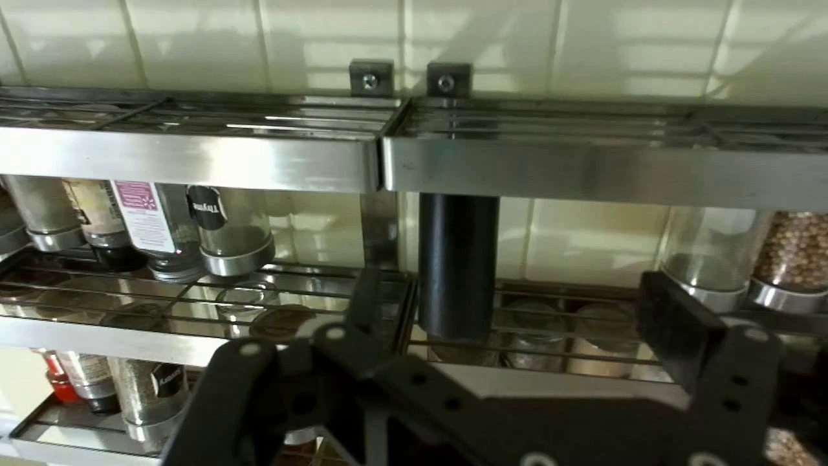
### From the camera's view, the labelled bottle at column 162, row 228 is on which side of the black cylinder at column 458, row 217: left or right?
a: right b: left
b

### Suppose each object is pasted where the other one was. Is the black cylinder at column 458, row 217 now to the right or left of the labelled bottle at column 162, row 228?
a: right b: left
b

